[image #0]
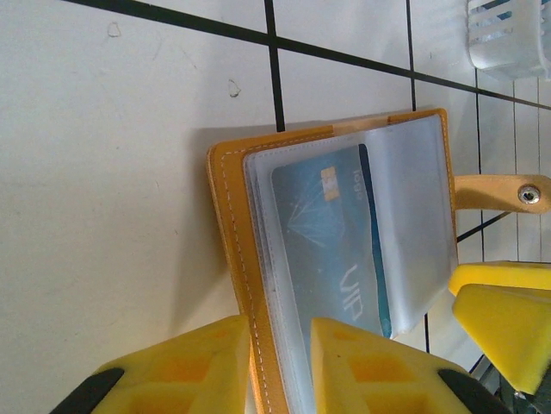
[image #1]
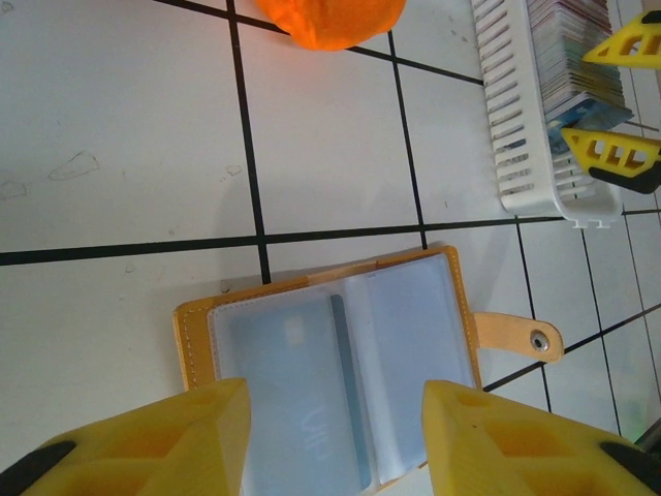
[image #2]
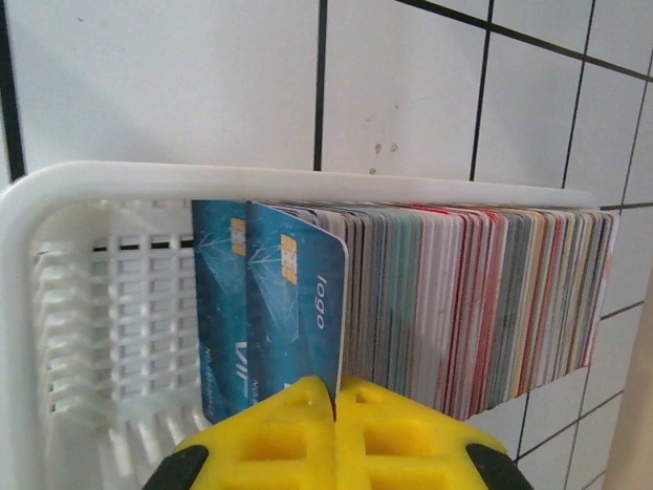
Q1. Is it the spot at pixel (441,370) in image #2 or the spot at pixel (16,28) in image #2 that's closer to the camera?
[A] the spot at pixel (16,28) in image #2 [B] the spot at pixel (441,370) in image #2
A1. A

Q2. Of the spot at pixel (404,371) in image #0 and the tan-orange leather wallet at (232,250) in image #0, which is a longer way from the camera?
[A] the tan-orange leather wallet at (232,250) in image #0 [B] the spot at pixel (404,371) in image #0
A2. A

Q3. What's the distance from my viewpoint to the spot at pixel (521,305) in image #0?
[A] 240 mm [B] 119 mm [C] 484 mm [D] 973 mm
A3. B

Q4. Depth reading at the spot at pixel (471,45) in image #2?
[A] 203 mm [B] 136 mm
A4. A

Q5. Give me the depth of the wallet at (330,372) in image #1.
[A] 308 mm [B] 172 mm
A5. B

